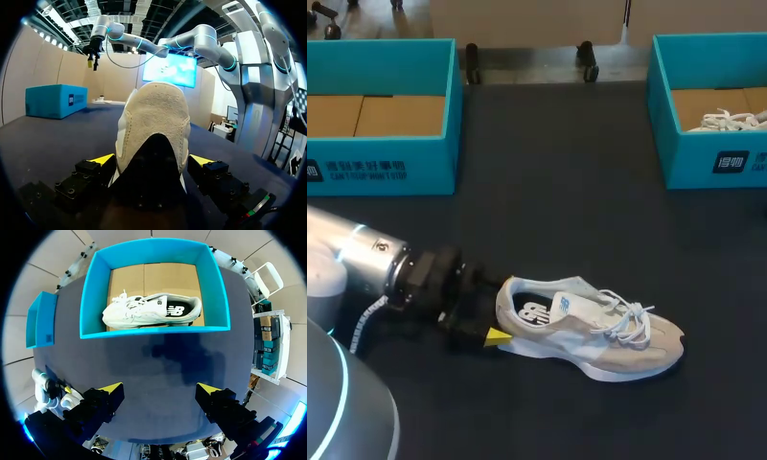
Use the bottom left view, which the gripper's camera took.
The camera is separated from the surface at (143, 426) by 38.2cm.
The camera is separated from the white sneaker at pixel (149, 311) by 21.9cm.
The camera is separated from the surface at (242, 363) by 35.4cm.
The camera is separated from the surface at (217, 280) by 20.1cm.
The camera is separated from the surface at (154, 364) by 34.7cm.
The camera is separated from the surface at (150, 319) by 22.8cm.
